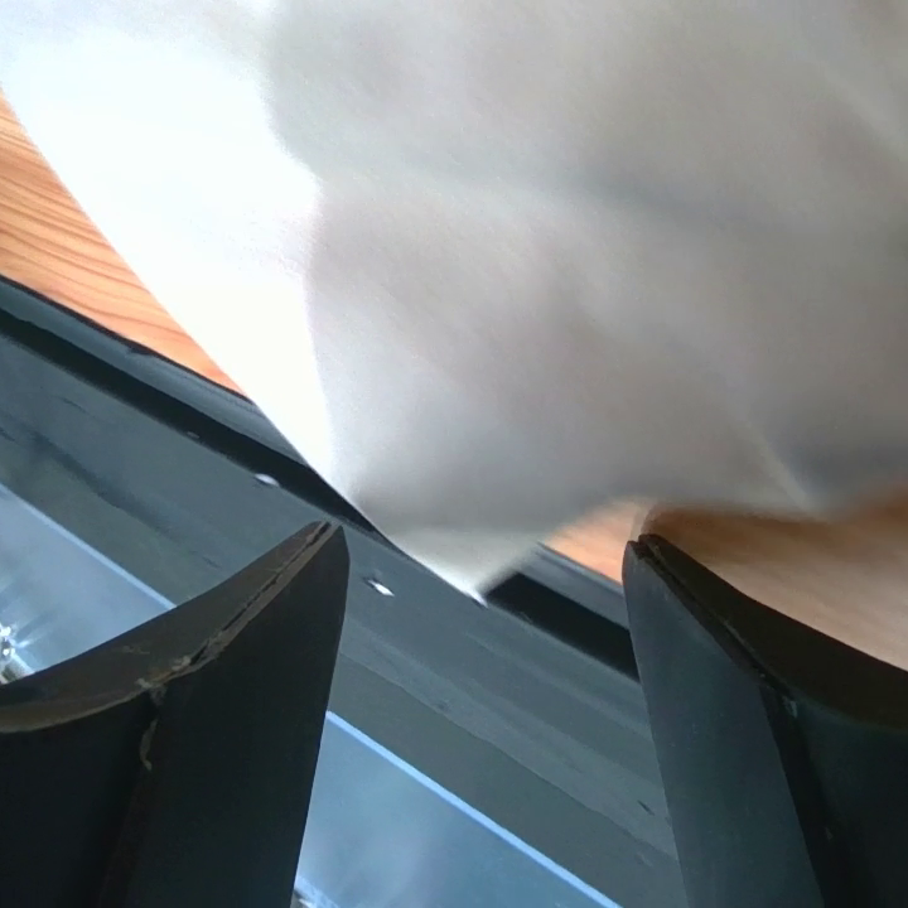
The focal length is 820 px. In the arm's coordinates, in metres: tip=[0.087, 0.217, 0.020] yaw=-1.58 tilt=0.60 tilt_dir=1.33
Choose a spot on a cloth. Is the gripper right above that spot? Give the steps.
Cloth: at (782, 256)
Where the gripper would land: (490, 545)
Error right in the picture ~ 0.037 m
Error up in the picture ~ 0.066 m
Picture right, in the arm's axes = (cos(yaw), sin(yaw)) = (cos(-1.58), sin(-1.58)) = (-0.009, -1.000)
Picture up, in the arm's axes = (-sin(yaw), cos(yaw)) = (1.000, -0.009)
Move = error right * picture right + error up * picture up = 0.037 * (-0.009, -1.000) + 0.066 * (1.000, -0.009) = (0.066, -0.038) m
Target = tip + move = (0.087, 0.217) + (0.066, -0.038) = (0.153, 0.179) m
Distance to move = sqrt(0.066**2 + (-0.038)**2) = 0.076 m
Lined up (within 0.02 m)? 0.076 >= 0.02, so no
